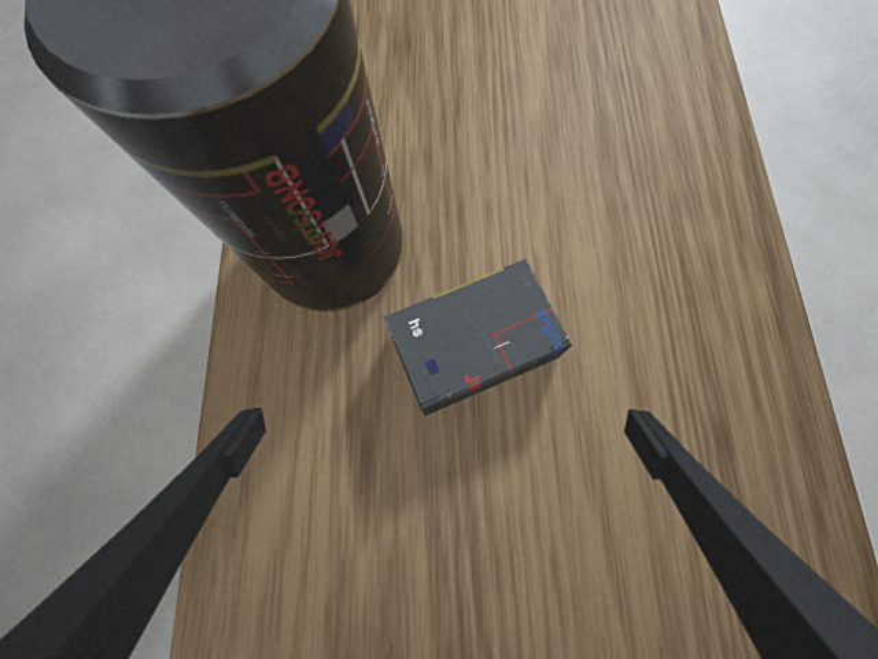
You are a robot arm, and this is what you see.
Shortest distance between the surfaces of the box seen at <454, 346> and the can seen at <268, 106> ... 1.8 cm
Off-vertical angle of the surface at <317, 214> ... 0 degrees
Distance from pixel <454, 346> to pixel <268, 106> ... 10.0 cm
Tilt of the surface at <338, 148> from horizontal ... 90 degrees
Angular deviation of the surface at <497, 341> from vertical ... 90 degrees
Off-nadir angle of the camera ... 17 degrees
